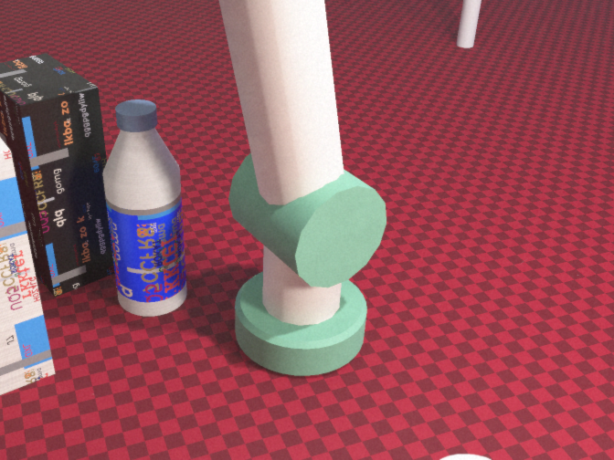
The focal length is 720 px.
Quick check: how far is the box near (54, 164) from the point at (270, 361)?
=> 228 millimetres
Could you check which is nearer to the camera, the point at (568, 94) or the point at (46, 351)?
=> The point at (46, 351)
Does the point at (419, 228) lie farther from the camera than the box near (54, 164)?
=> Yes
Depth estimate for the point at (270, 361), please.
=> 544 millimetres
Depth of the bottle near (144, 214) from the viewer?
=> 545 millimetres
how far between the bottle near (144, 214) and the point at (271, 87)
=> 172 millimetres
Can you tell how far the point at (219, 47) is from the camera?
=> 1162 millimetres
